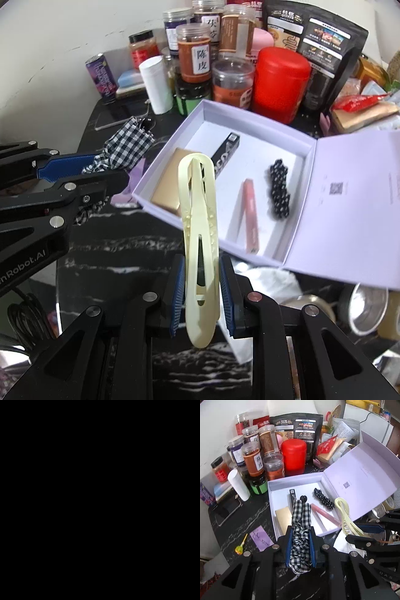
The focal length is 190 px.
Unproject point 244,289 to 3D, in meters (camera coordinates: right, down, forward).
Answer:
(0.021, 0.042, 0.081)

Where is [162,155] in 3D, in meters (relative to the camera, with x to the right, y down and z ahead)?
(-0.057, -0.069, 0.282)

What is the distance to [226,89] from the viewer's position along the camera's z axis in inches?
12.08

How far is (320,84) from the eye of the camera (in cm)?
27.5

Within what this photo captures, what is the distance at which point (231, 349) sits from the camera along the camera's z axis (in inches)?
8.05

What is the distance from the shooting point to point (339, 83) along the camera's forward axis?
245mm

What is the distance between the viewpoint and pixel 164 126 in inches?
14.86

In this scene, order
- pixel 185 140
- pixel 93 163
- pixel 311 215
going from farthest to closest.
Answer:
1. pixel 185 140
2. pixel 311 215
3. pixel 93 163

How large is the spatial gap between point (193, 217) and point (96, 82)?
0.515m

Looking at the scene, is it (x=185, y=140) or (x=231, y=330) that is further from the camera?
(x=185, y=140)

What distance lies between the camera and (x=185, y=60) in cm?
27.1

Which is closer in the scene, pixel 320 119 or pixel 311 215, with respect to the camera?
pixel 311 215

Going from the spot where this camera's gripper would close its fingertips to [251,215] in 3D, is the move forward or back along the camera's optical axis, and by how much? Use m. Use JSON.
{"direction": "forward", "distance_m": 0.108}

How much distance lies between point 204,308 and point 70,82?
2.149ft

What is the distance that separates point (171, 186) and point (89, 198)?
175 mm

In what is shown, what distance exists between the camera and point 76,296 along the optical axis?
24.7 cm

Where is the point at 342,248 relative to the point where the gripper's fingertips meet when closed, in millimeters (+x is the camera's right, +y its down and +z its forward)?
(144, 5, 22)

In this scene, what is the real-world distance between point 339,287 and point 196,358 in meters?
0.251

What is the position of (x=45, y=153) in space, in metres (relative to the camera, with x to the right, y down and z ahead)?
(-0.109, -0.035, 0.097)

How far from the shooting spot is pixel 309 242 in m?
0.187

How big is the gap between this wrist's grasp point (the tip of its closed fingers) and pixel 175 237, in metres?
0.158

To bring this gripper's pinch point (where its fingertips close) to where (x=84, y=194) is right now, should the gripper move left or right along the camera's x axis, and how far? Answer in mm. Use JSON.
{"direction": "left", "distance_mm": 66}

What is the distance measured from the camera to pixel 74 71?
36.5 cm

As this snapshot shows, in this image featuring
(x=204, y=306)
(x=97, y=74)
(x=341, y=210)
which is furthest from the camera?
(x=97, y=74)

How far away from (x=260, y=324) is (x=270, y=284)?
0.208 meters

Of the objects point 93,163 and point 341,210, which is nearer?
point 93,163

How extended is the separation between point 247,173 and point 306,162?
113mm
